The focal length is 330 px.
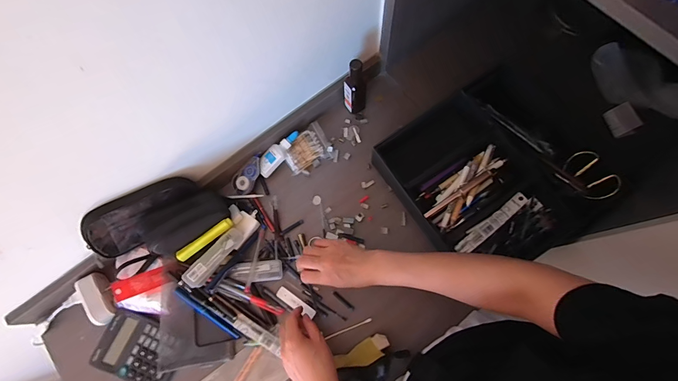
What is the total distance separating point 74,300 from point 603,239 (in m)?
0.856

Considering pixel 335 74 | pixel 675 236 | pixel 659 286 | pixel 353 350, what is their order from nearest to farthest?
1. pixel 675 236
2. pixel 659 286
3. pixel 353 350
4. pixel 335 74

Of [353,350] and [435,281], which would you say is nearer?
[435,281]

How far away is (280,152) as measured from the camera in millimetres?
661

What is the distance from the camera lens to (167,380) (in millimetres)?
578

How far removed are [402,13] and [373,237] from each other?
414mm

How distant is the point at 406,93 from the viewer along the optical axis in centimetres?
73.1

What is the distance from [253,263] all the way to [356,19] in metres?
0.480

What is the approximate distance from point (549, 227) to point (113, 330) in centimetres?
79.3

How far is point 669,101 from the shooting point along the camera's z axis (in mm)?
592

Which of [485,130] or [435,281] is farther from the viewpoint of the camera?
[485,130]

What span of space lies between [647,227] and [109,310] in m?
0.814

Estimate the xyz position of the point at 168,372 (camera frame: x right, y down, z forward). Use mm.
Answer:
(-290, 309, 566)

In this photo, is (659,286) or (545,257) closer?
(659,286)

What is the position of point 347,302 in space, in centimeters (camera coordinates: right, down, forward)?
(1.5, 20.2, 60.4)

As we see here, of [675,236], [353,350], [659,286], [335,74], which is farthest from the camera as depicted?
[335,74]

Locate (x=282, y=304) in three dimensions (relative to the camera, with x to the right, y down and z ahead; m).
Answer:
(-0.102, 0.206, 0.604)

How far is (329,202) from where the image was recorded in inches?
26.09

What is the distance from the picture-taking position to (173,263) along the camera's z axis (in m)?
0.586

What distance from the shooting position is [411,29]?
2.204 feet

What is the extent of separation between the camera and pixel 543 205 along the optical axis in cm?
59.2

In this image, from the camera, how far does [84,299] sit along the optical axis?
579 mm

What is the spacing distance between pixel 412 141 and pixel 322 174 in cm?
19.4
